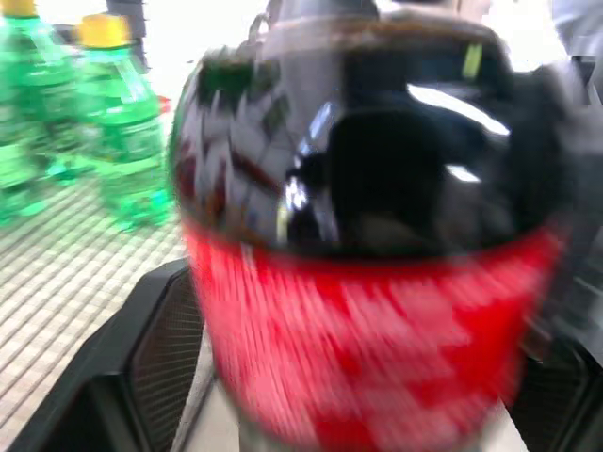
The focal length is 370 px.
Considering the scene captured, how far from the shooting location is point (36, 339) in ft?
0.781

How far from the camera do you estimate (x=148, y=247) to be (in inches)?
12.35

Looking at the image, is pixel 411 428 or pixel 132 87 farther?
pixel 132 87

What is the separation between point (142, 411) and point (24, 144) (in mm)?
316

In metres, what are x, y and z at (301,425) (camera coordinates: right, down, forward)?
(0.000, 0.033, 0.061)

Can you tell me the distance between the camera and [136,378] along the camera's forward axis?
58mm

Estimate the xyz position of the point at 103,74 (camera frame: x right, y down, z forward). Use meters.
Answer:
(-0.131, -0.102, 0.246)

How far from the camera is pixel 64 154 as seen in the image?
1.097 feet

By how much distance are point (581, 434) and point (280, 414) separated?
0.167 ft

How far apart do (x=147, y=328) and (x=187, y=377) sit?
0.019 m

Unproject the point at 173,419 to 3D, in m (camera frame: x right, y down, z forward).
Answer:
(-0.023, 0.036, 0.069)

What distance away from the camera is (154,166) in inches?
11.39

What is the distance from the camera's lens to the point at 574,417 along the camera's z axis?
0.201ft

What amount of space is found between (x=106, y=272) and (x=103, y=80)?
141 millimetres

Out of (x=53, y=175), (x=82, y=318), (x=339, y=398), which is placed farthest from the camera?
(x=53, y=175)

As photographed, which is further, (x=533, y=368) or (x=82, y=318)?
(x=82, y=318)

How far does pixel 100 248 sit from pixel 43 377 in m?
0.113

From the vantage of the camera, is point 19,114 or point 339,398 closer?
point 339,398

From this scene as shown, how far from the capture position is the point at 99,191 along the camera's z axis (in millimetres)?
290

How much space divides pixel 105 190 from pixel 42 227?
8.3 cm

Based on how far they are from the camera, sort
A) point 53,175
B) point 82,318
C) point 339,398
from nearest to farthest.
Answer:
point 339,398 → point 82,318 → point 53,175

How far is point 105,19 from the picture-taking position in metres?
0.233

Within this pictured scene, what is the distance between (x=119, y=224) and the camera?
31.5 cm
